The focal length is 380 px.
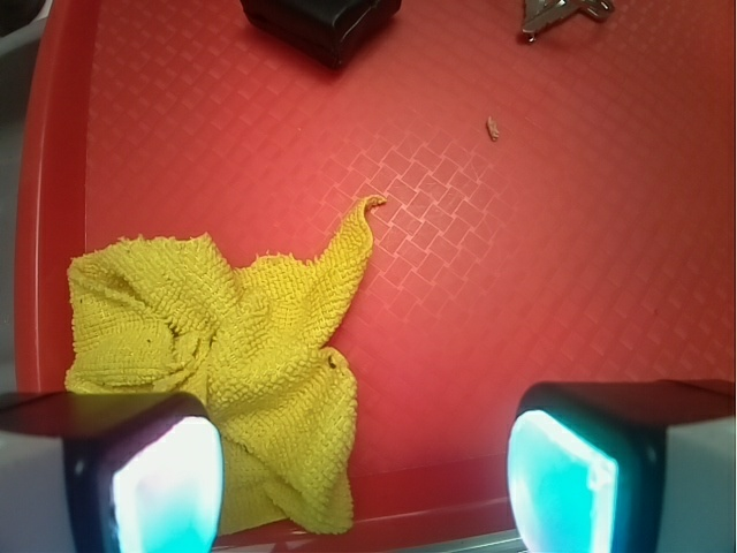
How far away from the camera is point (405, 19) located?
0.163 meters

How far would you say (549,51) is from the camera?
160 mm

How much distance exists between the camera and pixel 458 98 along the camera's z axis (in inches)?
6.21

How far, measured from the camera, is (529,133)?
155 mm

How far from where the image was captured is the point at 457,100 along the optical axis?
158 millimetres

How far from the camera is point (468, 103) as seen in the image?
15.7 centimetres
